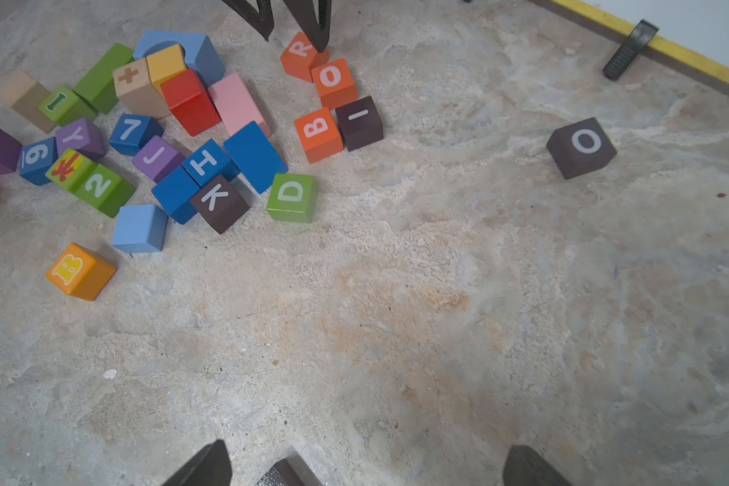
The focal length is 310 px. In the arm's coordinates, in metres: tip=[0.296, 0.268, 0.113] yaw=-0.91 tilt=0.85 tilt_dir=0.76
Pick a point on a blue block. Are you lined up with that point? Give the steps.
Blue block: pixel (252, 153)
Going straight down, the gripper lands at: (385, 437)
Offset right in the image ≈ -0.097 m
Offset up in the image ≈ 0.182 m
Image right, in the arm's axes = (cos(yaw), sin(yaw)) = (cos(-0.91), sin(-0.91)) = (0.614, -0.790)
Image up, in the arm's axes = (-sin(yaw), cos(yaw)) = (0.790, 0.614)
Move = offset right * image right + offset up * image up = -0.097 * (0.614, -0.790) + 0.182 * (0.790, 0.614) = (0.084, 0.188) m
New position = tip + move = (0.296, 0.268) + (0.084, 0.188) = (0.380, 0.456) m
Length of the move = sqrt(0.084^2 + 0.188^2) = 0.206 m
Lined up (within 0.02 m)? 0.206 >= 0.02, so no
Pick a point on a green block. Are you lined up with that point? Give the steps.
Green block: pixel (293, 194)
Going straight down, the gripper lands at: (385, 437)
Offset right in the image ≈ -0.065 m
Offset up in the image ≈ 0.151 m
Image right, in the arm's axes = (cos(yaw), sin(yaw)) = (cos(-0.91), sin(-0.91)) = (0.614, -0.790)
Image up, in the arm's axes = (-sin(yaw), cos(yaw)) = (0.790, 0.614)
Move = offset right * image right + offset up * image up = -0.065 * (0.614, -0.790) + 0.151 * (0.790, 0.614) = (0.079, 0.144) m
New position = tip + move = (0.296, 0.268) + (0.079, 0.144) = (0.375, 0.412) m
Length of the move = sqrt(0.079^2 + 0.144^2) = 0.164 m
Lined up (within 0.02 m)? 0.164 >= 0.02, so no
